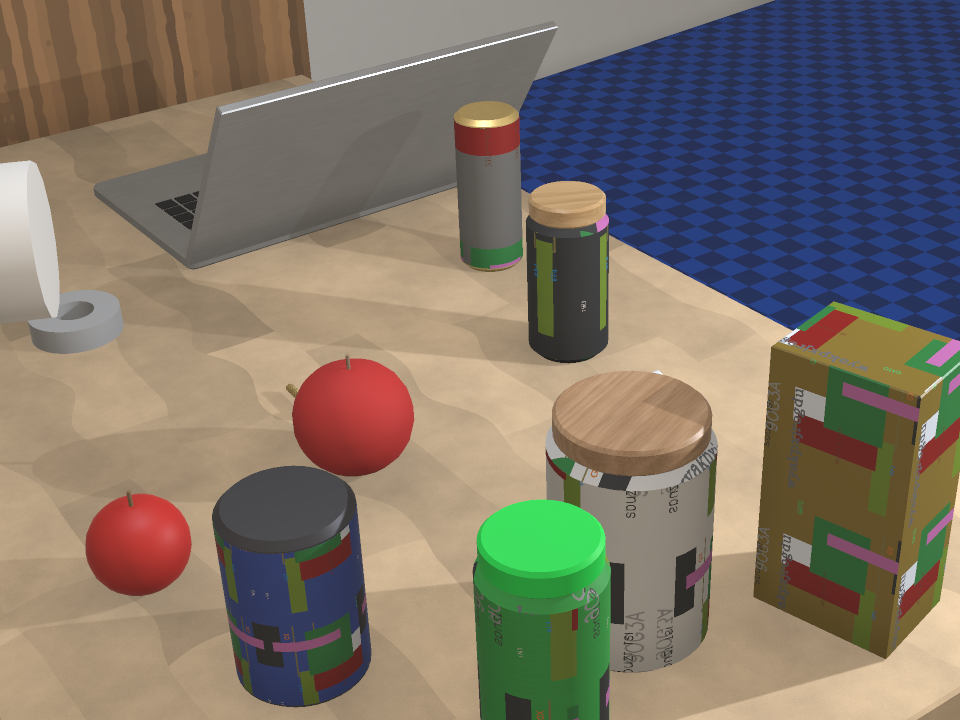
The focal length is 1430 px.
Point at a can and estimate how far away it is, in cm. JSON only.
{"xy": [293, 584], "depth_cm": 71.4}
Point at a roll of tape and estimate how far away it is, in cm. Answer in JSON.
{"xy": [79, 323], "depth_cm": 110.9}
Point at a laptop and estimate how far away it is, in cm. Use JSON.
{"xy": [324, 151], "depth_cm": 118.3}
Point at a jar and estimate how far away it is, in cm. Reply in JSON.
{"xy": [542, 614], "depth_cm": 62.9}
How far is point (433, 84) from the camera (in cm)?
118.6
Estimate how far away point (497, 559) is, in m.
0.632
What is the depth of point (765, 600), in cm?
81.7
